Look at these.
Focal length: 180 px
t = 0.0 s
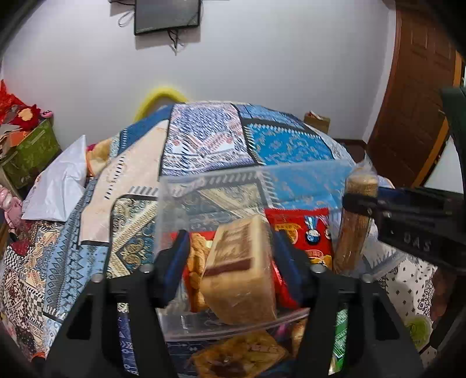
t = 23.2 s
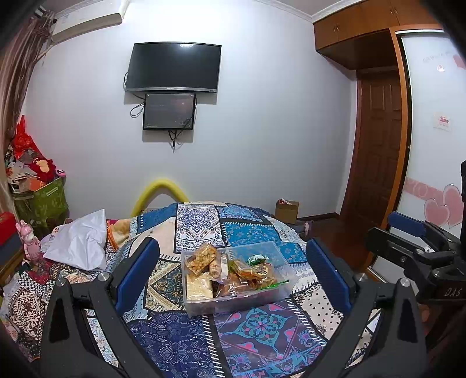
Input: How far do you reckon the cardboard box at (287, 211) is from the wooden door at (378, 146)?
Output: 51.9 inches
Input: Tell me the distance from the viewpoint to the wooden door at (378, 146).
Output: 56.9 inches
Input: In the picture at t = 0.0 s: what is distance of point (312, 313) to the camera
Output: 1.9 inches
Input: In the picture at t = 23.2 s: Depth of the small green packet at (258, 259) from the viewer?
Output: 16.6 inches
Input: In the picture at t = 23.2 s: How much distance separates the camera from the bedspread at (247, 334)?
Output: 10.6 inches
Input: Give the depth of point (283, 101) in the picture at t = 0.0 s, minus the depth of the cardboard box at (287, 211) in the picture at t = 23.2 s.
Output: -9.7 inches
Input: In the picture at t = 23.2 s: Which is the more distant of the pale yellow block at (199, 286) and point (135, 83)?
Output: point (135, 83)
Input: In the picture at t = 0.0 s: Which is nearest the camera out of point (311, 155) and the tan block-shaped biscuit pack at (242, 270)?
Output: the tan block-shaped biscuit pack at (242, 270)
